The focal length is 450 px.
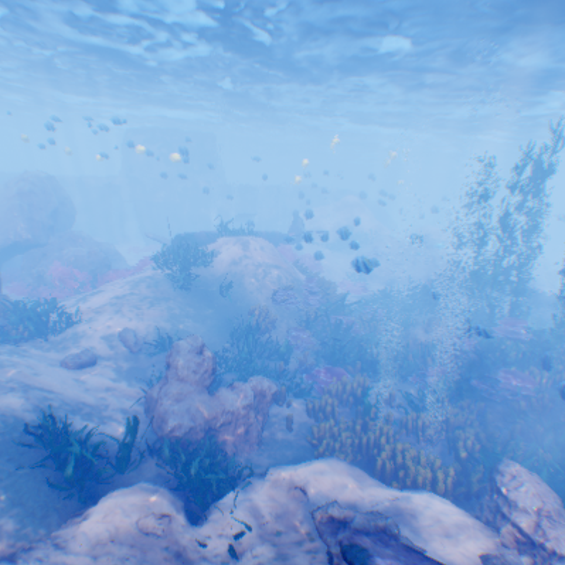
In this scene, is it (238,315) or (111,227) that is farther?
(111,227)

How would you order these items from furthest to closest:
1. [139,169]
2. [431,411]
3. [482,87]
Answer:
1. [139,169]
2. [482,87]
3. [431,411]

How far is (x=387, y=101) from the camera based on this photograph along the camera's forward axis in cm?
3343

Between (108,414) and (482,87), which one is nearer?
(108,414)

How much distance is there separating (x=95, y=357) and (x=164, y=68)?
21.0m

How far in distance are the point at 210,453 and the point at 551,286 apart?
38.1 meters

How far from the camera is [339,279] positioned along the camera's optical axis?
31.9 m

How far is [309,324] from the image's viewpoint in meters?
18.2

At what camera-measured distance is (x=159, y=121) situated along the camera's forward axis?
5117 cm

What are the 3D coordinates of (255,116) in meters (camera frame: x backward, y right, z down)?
(-43.93, -2.82, -15.88)

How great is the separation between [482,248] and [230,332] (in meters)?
10.2

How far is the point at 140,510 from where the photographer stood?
7033mm

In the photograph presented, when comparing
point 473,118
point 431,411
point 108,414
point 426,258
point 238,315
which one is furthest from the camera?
point 473,118

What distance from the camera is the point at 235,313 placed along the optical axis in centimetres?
1804

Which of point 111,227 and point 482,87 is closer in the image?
point 482,87

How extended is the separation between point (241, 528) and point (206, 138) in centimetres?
4333

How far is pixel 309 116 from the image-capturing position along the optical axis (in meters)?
42.1

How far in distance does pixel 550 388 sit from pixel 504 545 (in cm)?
841

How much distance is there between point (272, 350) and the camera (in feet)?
52.0

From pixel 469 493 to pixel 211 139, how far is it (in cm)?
4243

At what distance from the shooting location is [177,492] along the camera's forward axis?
8.44 m

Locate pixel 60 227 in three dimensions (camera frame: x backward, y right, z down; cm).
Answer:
(-2780, -1431, -352)

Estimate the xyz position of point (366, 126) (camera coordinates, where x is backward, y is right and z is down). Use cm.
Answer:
(-4588, 791, -1522)
